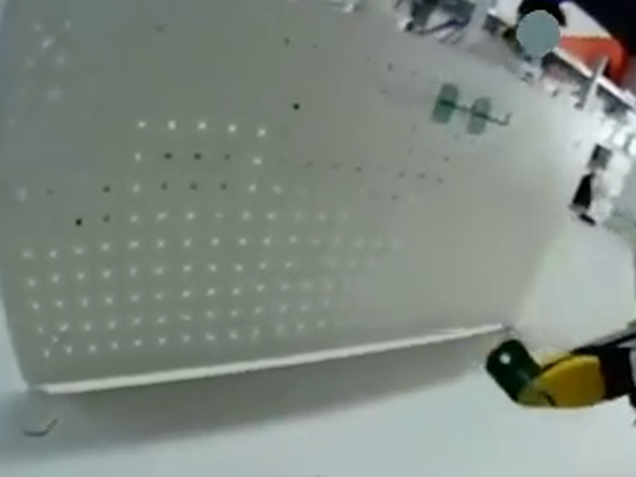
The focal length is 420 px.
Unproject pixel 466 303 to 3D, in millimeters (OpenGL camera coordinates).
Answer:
(208, -90, -565)

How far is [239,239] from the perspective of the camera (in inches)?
15.36

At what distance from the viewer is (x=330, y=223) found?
0.422m

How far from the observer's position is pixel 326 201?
1.343ft

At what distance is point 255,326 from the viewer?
0.439 metres

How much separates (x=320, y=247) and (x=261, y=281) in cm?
6.9

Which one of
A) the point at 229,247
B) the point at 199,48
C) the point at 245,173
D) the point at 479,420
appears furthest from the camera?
the point at 479,420

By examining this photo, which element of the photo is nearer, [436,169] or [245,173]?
[245,173]

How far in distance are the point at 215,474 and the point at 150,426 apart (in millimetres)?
84

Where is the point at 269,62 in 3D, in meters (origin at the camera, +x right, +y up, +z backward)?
(-0.047, 0.144, -0.328)

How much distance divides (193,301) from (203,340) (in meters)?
0.049

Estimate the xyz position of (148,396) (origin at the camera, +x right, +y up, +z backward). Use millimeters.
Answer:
(-184, -149, -390)

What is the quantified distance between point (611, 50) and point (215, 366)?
16.188ft

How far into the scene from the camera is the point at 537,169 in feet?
1.649

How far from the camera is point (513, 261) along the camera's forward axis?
1.867ft

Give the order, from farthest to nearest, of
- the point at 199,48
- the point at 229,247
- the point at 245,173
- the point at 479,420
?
the point at 479,420
the point at 229,247
the point at 245,173
the point at 199,48

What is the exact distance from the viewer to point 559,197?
54.7 centimetres

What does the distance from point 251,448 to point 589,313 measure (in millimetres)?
759

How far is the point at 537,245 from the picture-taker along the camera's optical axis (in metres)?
0.575

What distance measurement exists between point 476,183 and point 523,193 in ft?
0.309

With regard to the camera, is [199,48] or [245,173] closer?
[199,48]

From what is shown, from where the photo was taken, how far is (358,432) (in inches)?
15.38

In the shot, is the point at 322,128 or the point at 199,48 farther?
the point at 322,128
